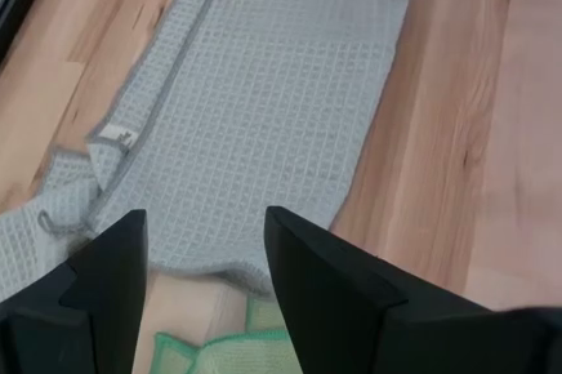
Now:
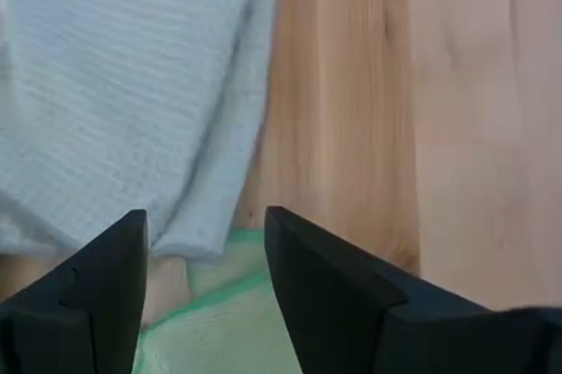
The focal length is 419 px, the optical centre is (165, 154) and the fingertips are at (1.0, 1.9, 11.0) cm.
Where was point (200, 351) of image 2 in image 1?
[246, 371]
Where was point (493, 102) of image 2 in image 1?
[548, 249]
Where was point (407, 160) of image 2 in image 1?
[461, 274]
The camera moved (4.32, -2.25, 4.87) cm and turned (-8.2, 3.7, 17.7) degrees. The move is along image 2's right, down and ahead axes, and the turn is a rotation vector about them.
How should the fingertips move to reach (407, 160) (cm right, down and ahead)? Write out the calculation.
Match in image 1: (461, 274)
Lens distortion: small
Corrected for the turn = (461, 274) rotated by (8.2, -3.7, -17.7) degrees = (431, 123)
Shift in y = 123 - 160 = -37 px
Pixels from centre = 123 - 154 = -31 px
Depth = (focal length * move down - pixels from centre * move ahead) / shift = (419 * (-2.25) - (-31) * 4.87) / (-37) = (-942.75 - (-150.97)) / (-37) = -791.78 / (-37) = 21.4 cm
Right of the camera = (x - centre x) * depth / focal length = (407 - 165) * 21.4 / 419 = 12.4 cm
Down from the camera = (y - centre y) * depth / focal length = (160 - 154) * 21.4 / 419 = 0.3 cm
Offset = (right, down, depth) - fingertips = (12.4, 0.3, 21.4) - (1.0, 1.9, 11.0) = (11.4, -1.6, 10.4) cm
Is that point where the fingertips would close? no
